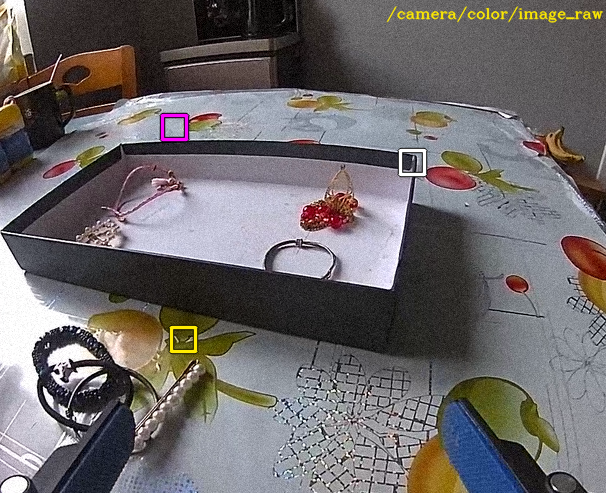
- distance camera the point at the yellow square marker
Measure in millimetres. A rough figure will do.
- 197 millimetres
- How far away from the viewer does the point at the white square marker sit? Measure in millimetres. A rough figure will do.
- 288 millimetres
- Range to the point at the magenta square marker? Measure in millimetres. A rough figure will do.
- 534 millimetres
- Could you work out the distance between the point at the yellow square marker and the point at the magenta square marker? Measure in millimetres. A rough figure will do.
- 428 millimetres
